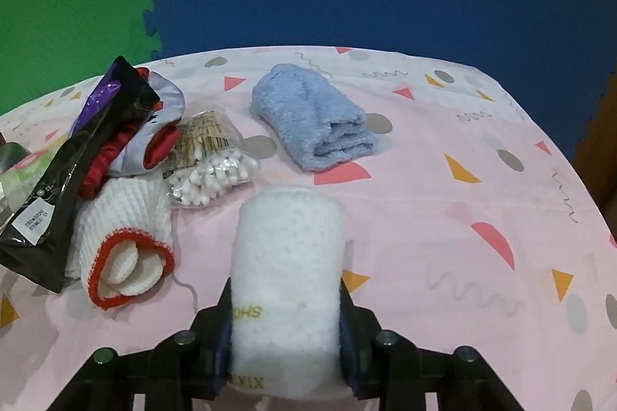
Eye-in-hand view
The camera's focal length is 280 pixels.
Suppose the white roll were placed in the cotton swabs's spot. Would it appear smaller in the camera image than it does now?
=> Yes.
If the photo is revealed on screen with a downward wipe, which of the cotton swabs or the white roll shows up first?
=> The cotton swabs.
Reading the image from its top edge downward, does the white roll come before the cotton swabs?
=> No.
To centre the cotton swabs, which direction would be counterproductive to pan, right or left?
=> Right.
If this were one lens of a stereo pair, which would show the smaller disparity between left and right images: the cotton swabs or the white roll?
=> The cotton swabs.
